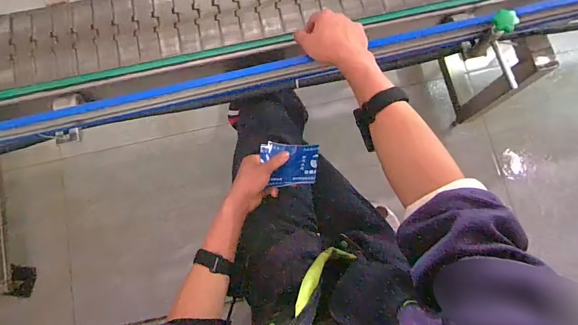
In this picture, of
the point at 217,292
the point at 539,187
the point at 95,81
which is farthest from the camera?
the point at 539,187

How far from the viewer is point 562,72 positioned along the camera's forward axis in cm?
146.1

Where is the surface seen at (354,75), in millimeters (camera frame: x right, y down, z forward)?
(91, -120, 474)

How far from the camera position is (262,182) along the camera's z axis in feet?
1.912

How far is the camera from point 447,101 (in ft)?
4.250

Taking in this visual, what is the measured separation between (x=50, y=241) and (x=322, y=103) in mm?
1194

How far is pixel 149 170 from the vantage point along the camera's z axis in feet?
4.513

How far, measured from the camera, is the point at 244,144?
2.266 feet

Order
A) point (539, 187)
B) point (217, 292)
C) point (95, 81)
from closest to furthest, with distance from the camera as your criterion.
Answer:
1. point (217, 292)
2. point (95, 81)
3. point (539, 187)

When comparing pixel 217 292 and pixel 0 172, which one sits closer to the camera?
pixel 217 292

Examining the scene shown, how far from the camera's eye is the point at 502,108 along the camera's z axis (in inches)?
50.91

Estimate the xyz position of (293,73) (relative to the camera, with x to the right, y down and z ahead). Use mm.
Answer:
(7, -152, 585)

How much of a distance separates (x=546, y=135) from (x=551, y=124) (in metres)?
0.049

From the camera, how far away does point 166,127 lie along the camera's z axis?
1361mm

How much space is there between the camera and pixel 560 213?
48.82 inches

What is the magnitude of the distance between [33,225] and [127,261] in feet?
1.248

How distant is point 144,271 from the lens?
133.5 cm

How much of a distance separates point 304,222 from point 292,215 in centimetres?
2.7

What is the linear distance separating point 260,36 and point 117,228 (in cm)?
108.3

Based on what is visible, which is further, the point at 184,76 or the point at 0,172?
the point at 0,172

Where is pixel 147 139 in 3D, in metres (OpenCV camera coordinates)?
(-0.565, -0.093, 1.371)

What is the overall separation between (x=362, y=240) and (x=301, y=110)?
0.914ft

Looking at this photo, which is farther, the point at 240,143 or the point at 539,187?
the point at 539,187
